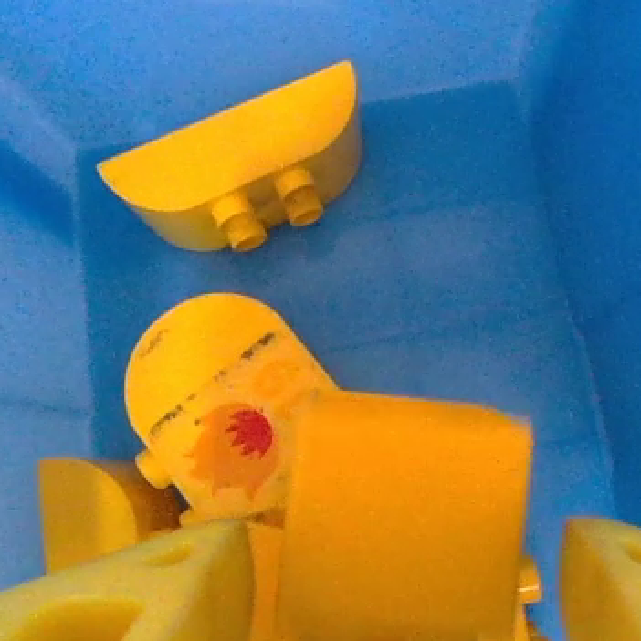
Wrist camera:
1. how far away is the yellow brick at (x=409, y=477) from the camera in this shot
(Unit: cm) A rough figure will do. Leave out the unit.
9
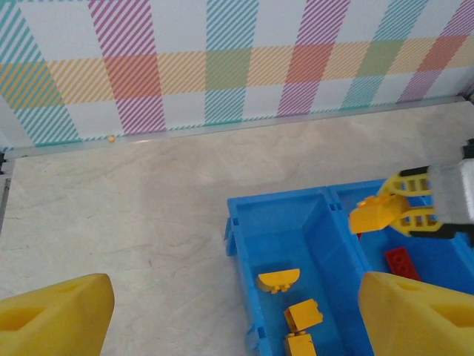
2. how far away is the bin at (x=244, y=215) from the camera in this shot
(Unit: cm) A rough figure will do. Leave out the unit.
43
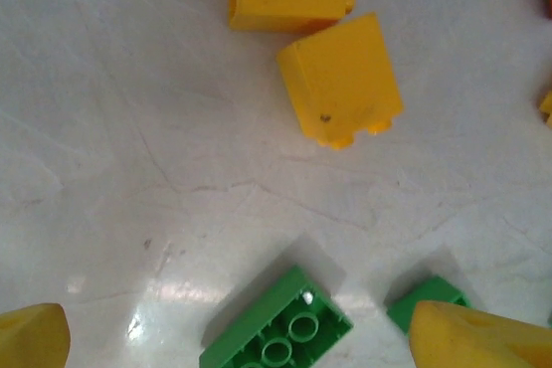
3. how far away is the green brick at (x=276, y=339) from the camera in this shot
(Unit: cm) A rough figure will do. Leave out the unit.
17
